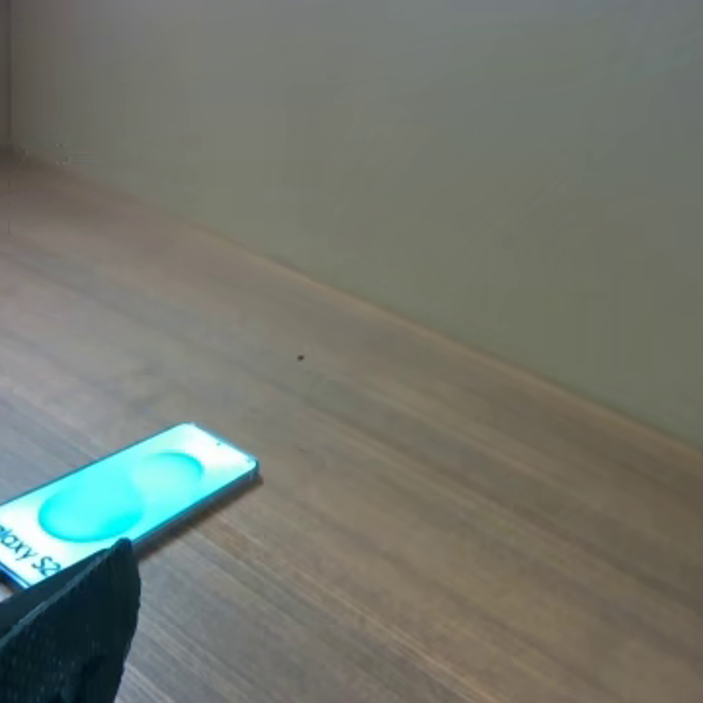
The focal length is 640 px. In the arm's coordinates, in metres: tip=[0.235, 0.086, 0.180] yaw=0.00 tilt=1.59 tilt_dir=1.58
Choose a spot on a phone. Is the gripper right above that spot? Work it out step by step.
Phone: at (114, 500)
Spot straight below the gripper: below the picture
Offset right in the picture ≈ -0.138 m
Offset up in the picture ≈ 0.206 m
Picture right, in the arm's axes = (cos(yaw), sin(yaw)) = (cos(0.00), sin(0.00)) = (1.000, 0.000)
Picture up, in the arm's axes = (-sin(yaw), cos(yaw)) = (0.000, 1.000)
Move = offset right · picture right + offset up · picture up = -0.138 · (1.000, 0.000) + 0.206 · (0.000, 1.000) = (-0.138, 0.206) m
New position = tip + move = (0.235, 0.086) + (-0.138, 0.206) = (0.097, 0.292) m
Length of the move = √((-0.138)² + 0.206²) = 0.248 m
Lined up (within 0.02 m)? 0.248 ≥ 0.02, so no
